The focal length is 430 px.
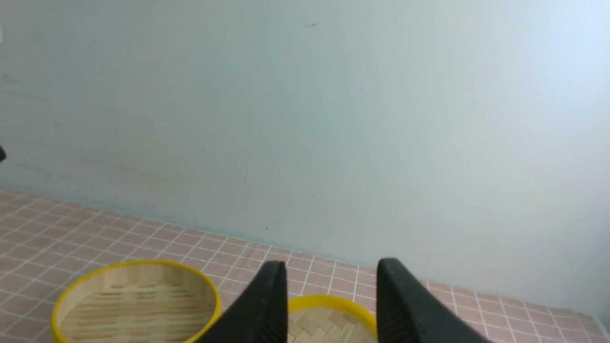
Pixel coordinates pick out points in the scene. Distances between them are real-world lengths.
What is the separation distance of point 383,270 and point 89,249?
2.910ft

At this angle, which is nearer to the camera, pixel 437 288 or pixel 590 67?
pixel 590 67

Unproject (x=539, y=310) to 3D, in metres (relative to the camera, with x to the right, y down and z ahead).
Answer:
(0.443, 0.258, 0.852)

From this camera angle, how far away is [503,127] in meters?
0.761

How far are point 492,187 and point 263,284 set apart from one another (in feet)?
2.579

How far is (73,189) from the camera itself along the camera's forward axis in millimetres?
1017

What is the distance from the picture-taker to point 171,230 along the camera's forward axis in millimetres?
964

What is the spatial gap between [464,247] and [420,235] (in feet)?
0.295

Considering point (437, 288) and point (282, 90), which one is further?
point (437, 288)

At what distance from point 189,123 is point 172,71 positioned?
0.107 metres

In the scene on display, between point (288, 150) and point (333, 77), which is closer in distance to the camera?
point (333, 77)

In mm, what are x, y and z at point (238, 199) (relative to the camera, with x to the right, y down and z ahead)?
(-161, 44, 930)

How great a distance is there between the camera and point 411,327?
0.082m

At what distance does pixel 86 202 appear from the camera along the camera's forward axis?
3.353ft

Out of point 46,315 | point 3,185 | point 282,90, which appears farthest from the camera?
point 3,185

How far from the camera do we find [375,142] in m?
0.818

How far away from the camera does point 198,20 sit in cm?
80.3

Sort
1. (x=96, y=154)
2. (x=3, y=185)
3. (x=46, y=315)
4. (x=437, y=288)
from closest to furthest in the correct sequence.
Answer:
1. (x=46, y=315)
2. (x=437, y=288)
3. (x=96, y=154)
4. (x=3, y=185)

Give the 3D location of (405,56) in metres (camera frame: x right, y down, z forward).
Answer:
(0.159, -0.212, 0.748)

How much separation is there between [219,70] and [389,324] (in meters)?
0.793

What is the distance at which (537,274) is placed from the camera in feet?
2.801

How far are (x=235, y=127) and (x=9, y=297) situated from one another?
47.7 cm

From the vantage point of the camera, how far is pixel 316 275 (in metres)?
0.870
